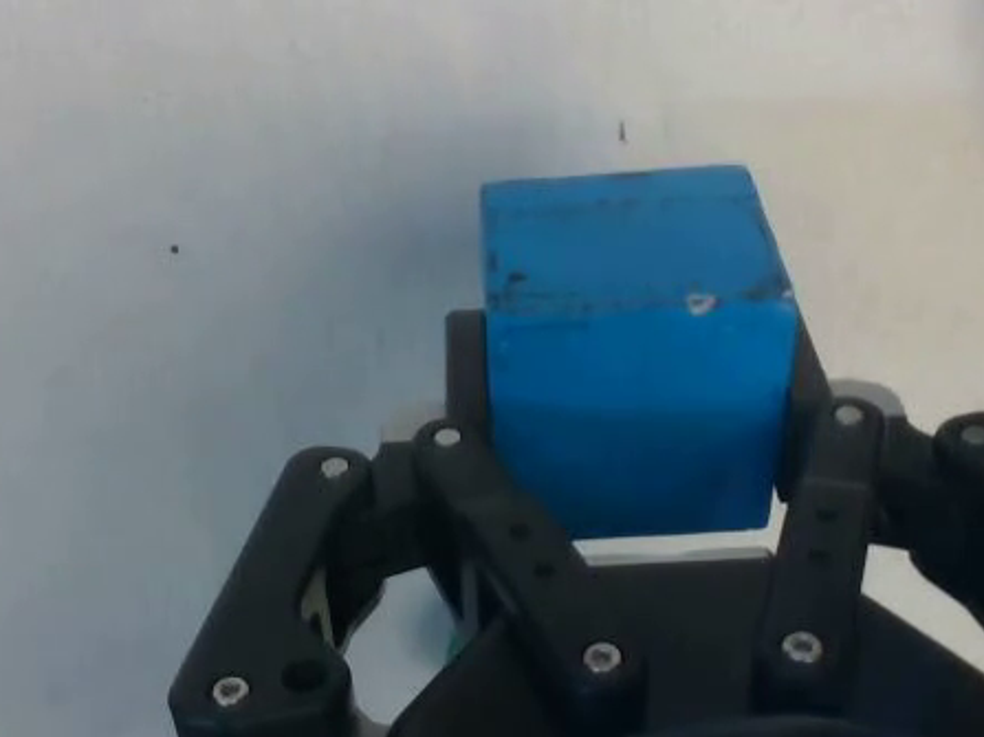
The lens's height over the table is 11.9 inches.
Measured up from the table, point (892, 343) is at 0.0 inches.
